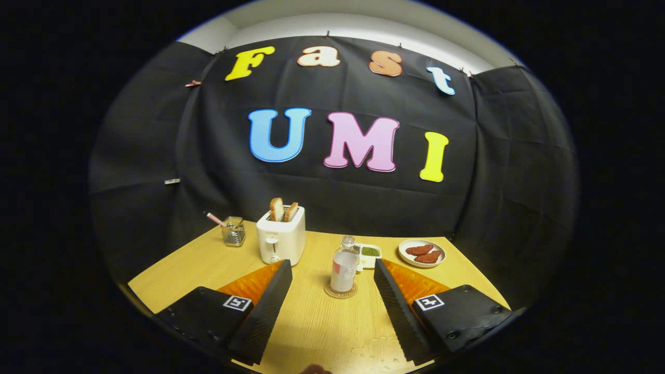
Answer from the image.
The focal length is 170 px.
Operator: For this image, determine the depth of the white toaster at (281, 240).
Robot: approximately 42.9 cm
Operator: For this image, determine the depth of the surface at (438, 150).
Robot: approximately 80.2 cm
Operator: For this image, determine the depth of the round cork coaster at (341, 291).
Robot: approximately 36.9 cm
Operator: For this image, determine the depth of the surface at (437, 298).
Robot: approximately 6.4 cm
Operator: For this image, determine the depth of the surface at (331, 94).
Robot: approximately 69.2 cm
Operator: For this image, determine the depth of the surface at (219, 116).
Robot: approximately 64.5 cm
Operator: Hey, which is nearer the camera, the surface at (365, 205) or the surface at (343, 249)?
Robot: the surface at (343, 249)
